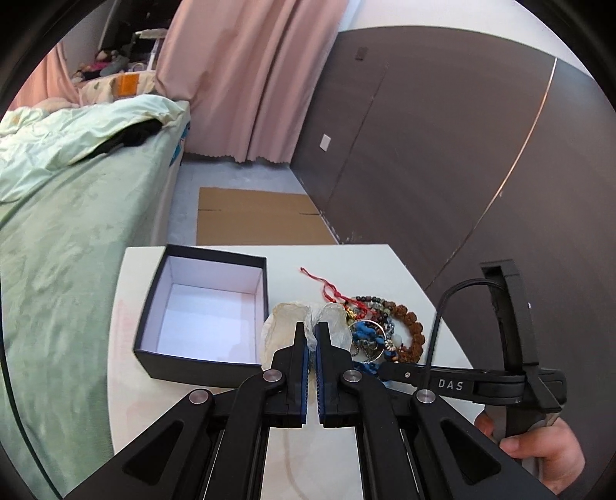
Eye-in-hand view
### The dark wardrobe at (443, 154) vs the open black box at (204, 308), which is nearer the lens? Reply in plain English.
It's the open black box.

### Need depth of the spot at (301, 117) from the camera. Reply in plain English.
Roughly 1.411 metres from the viewpoint.

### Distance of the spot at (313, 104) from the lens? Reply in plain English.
The camera is 1.380 metres from the spot at (313, 104).

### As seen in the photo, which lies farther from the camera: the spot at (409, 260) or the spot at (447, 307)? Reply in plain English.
The spot at (409, 260) is more distant.

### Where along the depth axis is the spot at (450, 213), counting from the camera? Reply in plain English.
I'd say 0.648 metres.

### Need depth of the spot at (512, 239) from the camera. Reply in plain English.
Somewhere near 0.463 metres.

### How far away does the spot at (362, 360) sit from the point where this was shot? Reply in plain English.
Its depth is about 0.247 metres.

